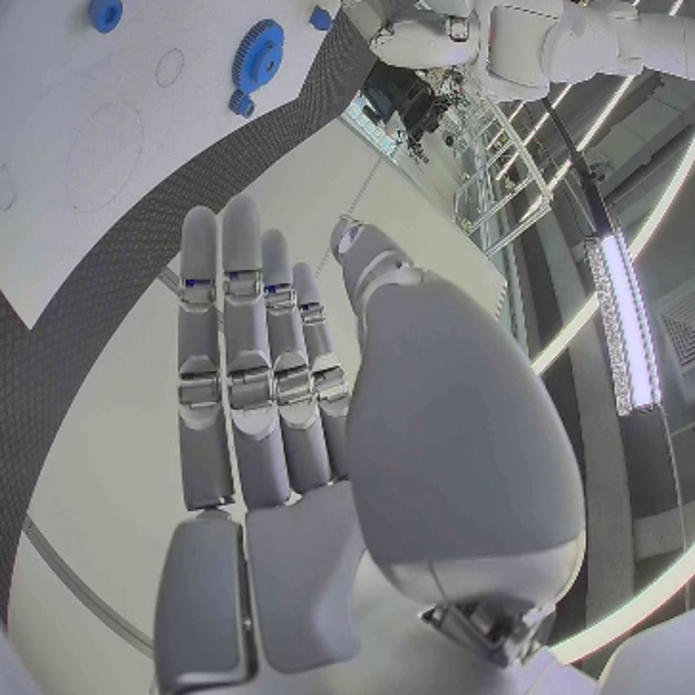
Seen from the camera, of the spot at (x=203, y=171) and the spot at (x=404, y=232) the further one is the spot at (x=404, y=232).
The depth at the spot at (x=165, y=462) is 85.0 cm.
From the camera's viewpoint, the farther of the spot at (x=230, y=87) and the spot at (x=399, y=194) is the spot at (x=399, y=194).
